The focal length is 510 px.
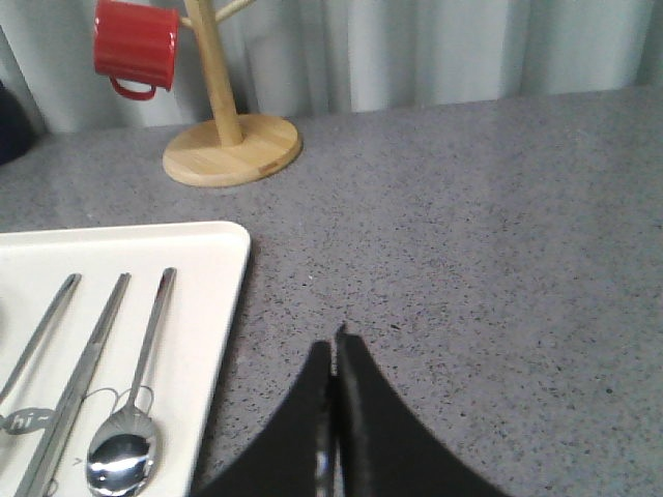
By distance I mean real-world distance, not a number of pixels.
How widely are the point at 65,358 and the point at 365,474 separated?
33.3 cm

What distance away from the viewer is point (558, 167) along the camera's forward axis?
1.570 feet

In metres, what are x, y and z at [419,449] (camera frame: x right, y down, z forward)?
(0.013, 0.029, 0.071)

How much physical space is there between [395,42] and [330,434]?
55.7 cm

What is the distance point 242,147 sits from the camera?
0.544 meters

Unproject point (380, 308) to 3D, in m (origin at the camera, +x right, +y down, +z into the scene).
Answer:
(0.036, 0.050, 0.353)

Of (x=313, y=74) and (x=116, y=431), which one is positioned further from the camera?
(x=313, y=74)

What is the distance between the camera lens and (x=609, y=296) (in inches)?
13.48

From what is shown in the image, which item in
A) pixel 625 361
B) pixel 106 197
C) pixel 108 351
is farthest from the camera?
pixel 106 197

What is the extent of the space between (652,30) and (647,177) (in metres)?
0.232

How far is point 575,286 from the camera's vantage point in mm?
353

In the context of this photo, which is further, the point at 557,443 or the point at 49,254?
the point at 49,254

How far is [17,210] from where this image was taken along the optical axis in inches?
19.76

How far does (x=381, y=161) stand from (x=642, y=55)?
1.122 ft

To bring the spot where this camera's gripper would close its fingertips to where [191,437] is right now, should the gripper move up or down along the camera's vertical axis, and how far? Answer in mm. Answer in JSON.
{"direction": "down", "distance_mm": 76}

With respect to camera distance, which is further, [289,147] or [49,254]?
[289,147]

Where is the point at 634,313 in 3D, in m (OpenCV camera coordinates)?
(0.196, 0.049, 0.329)

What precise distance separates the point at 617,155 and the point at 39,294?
0.516 meters

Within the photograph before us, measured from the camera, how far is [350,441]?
3.22 inches

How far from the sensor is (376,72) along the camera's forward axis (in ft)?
1.922

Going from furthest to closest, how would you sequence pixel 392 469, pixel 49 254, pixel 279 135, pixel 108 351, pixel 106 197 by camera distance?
pixel 279 135 → pixel 106 197 → pixel 49 254 → pixel 108 351 → pixel 392 469

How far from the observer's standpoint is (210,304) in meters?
0.370

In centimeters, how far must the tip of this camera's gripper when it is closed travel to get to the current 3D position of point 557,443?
20.1

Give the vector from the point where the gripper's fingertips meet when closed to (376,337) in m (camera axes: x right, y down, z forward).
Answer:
(0.029, 0.034, 0.216)

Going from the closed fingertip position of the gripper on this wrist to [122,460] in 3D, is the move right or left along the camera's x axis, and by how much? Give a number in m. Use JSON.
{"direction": "left", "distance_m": 0.111}

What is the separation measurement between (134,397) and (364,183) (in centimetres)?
27.8

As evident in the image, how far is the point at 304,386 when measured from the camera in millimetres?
90
